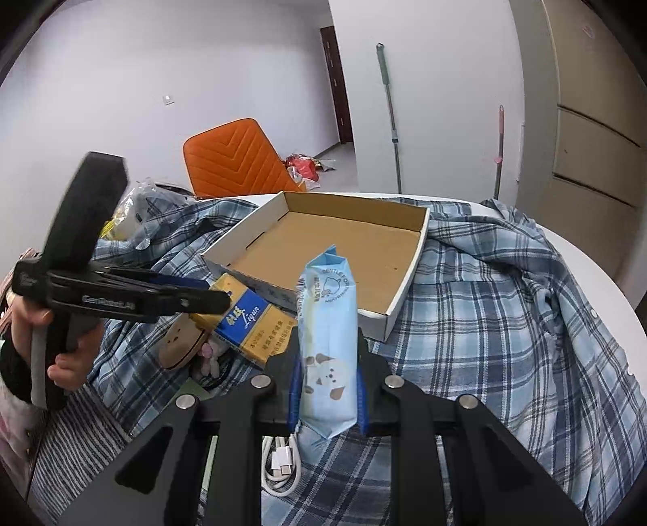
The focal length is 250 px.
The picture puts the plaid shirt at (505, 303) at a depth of 20.8 cm.
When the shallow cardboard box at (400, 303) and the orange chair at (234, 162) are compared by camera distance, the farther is the orange chair.
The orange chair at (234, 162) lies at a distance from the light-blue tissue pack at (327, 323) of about 97.4 cm.
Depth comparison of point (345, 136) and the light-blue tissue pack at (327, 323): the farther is point (345, 136).
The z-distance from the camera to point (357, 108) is 113.8 cm.
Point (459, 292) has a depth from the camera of 23.3 cm.
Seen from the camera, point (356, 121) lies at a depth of 119.6 cm.
